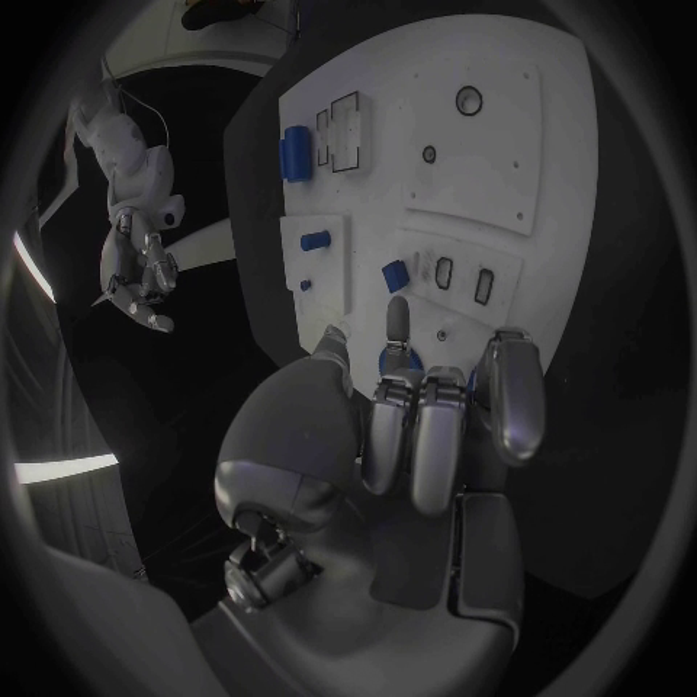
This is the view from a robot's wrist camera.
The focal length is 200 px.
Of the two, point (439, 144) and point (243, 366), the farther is point (243, 366).
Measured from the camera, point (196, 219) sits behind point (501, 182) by 92.3 cm.
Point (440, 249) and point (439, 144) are 7.3 cm apart.
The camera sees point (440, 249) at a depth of 15.5 cm.
